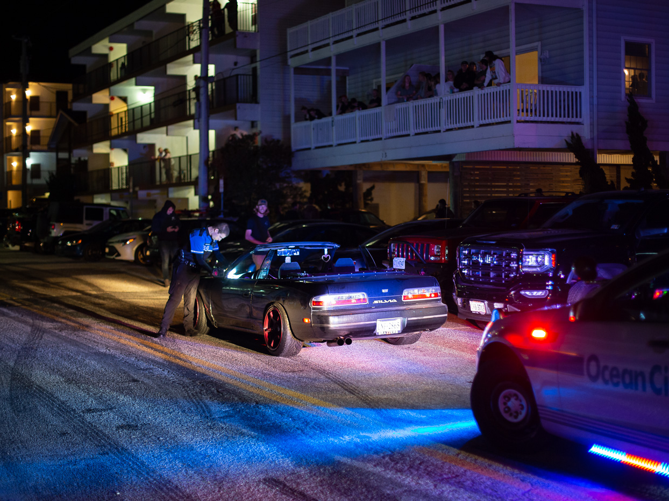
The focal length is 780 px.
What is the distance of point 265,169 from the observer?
27.3 metres

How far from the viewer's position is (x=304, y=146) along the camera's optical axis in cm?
2700

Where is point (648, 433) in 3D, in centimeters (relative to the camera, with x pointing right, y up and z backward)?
(182, -107, -448)

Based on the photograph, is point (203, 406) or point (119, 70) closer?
point (203, 406)

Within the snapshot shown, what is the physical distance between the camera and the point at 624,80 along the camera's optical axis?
1947 centimetres

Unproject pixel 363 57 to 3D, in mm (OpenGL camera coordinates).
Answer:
(979, 6559, -26376)

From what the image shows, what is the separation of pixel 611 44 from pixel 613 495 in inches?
671

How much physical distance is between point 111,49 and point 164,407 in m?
45.7

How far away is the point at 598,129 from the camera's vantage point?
19036 millimetres

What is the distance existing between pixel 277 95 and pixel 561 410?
26.2 metres

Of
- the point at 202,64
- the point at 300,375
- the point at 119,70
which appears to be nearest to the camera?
the point at 300,375

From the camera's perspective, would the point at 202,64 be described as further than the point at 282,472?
Yes

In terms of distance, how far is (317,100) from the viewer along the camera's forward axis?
1177 inches

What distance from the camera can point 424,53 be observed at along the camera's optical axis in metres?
24.8

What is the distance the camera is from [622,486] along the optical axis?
4845 millimetres

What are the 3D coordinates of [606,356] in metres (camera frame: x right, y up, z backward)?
(1.65, -0.64, -4.66)

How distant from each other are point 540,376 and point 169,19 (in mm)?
38001

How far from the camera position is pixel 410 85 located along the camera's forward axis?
22520 millimetres

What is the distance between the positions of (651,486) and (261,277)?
5911 mm

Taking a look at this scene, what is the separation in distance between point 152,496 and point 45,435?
1.80 metres

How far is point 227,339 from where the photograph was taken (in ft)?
35.1

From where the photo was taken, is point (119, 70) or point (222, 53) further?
point (119, 70)

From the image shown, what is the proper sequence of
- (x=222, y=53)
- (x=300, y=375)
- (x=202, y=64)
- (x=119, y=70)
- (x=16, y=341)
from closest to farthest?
(x=300, y=375)
(x=16, y=341)
(x=202, y=64)
(x=222, y=53)
(x=119, y=70)
